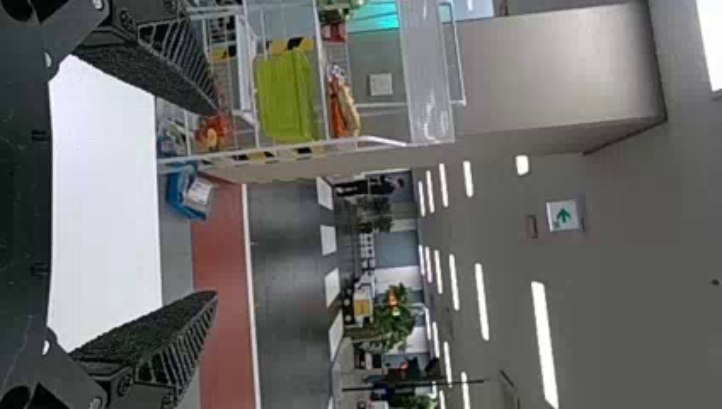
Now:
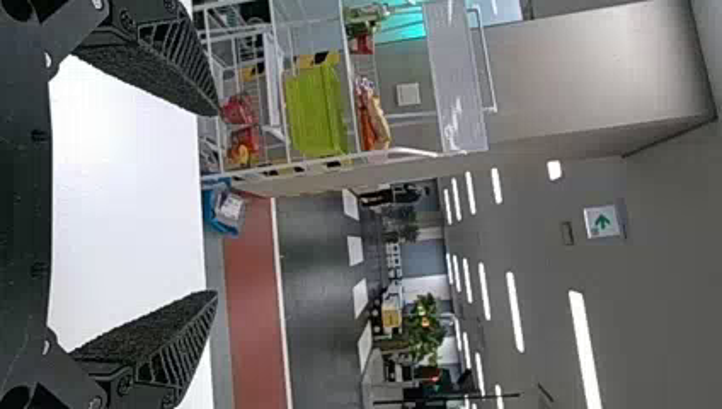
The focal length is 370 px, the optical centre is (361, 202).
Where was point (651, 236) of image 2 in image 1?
[607, 229]
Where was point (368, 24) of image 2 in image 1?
[342, 12]
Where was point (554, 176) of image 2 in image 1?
[522, 171]
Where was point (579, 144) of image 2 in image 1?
[544, 139]
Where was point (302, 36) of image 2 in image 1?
[274, 21]
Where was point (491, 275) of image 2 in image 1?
[460, 266]
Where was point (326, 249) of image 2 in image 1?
[298, 238]
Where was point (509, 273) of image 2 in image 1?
[478, 265]
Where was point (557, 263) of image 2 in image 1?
[522, 255]
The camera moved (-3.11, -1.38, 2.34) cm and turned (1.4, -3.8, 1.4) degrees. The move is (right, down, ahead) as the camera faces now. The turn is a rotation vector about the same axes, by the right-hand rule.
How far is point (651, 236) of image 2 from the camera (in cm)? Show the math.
In image 1: (607, 229)
Lens distortion: small
With the camera's turn undone = (607, 229) rotated by (-1.4, 3.8, -1.4) degrees = (645, 233)
Shift in x = 645 - 651 = -6 px, too small to triangulate
Estimated depth ≈ 248.4 cm
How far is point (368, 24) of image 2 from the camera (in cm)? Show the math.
In image 1: (342, 12)
Lens distortion: small
With the camera's turn undone = (342, 12) rotated by (-1.4, 3.8, -1.4) degrees = (362, 24)
Shift in x = 362 - 368 = -6 px, too small to triangulate
Estimated depth ≈ 153.5 cm
